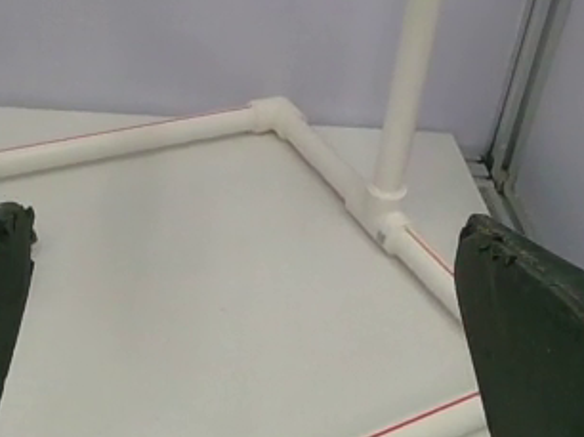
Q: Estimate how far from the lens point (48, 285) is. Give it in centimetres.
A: 56
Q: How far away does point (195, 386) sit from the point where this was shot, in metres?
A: 0.51
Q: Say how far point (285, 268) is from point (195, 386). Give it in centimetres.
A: 14
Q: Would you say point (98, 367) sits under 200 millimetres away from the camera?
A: No
